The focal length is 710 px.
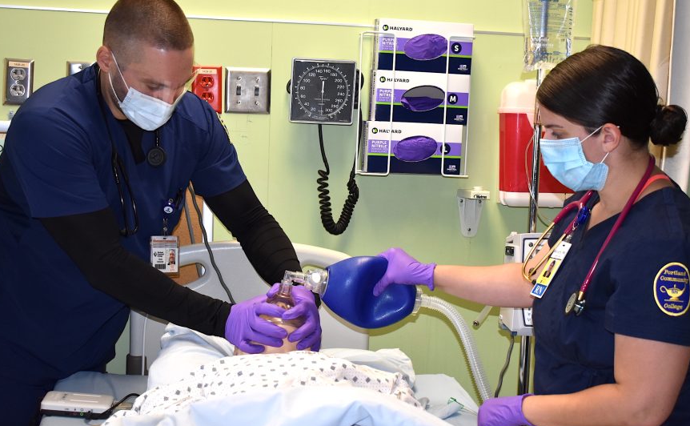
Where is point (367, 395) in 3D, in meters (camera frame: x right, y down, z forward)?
(0.04, 0.35, 1.37)

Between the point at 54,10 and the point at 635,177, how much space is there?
2053 mm

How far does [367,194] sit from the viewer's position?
9.04 feet

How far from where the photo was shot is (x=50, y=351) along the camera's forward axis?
6.57 ft

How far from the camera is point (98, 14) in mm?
2555

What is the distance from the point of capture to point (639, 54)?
94.2 inches

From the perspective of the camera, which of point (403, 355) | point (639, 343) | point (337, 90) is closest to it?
point (639, 343)

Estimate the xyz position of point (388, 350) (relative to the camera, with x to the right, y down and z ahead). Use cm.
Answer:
(14, 42, 218)

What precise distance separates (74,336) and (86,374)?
154 millimetres

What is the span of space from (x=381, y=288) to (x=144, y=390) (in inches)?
29.0

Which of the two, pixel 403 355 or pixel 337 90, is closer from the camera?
pixel 403 355

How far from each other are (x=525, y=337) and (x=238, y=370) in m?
1.16

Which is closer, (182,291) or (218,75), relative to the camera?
(182,291)

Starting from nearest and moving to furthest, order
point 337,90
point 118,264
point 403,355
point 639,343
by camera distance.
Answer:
point 639,343 < point 118,264 < point 403,355 < point 337,90

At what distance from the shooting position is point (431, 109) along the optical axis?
2.62 metres

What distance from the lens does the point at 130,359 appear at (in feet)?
7.51

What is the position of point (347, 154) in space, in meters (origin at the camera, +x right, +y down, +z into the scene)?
(0.01, -0.22, 2.72)

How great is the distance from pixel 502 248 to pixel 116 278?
1.60m

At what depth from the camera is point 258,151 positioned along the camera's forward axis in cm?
269

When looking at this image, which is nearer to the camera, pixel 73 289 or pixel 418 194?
pixel 73 289

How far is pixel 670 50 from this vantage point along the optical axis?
2333 millimetres

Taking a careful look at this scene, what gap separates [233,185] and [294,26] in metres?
0.75

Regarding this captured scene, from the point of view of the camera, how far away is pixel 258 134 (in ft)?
8.78
